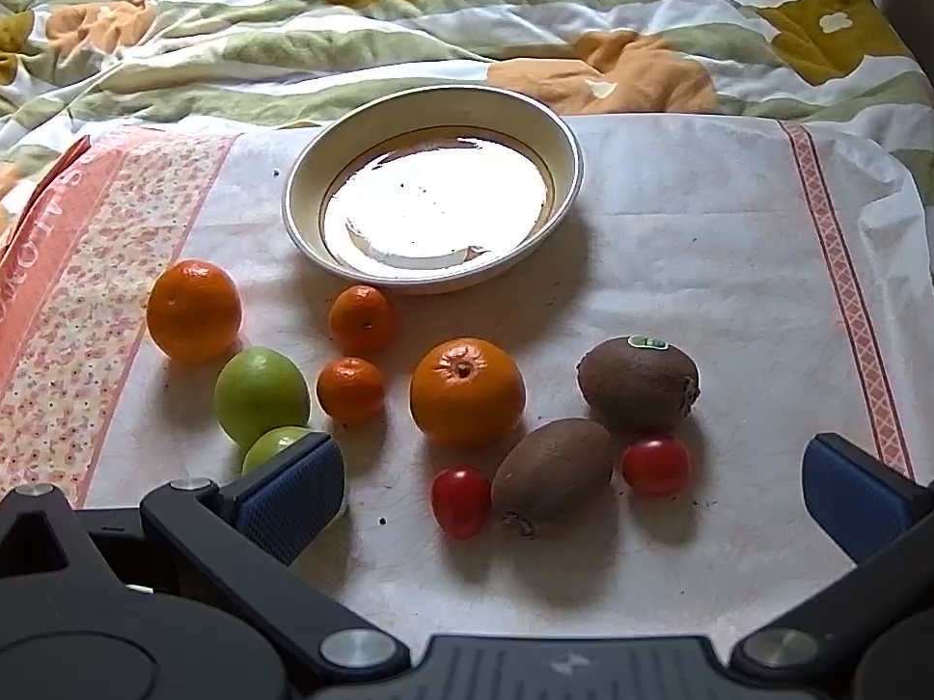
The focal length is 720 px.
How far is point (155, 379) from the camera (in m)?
0.395
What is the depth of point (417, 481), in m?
0.354
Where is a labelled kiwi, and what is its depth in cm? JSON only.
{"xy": [640, 384], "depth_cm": 34.9}
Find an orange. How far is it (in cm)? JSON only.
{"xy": [468, 389], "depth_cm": 34.3}
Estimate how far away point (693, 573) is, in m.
0.317
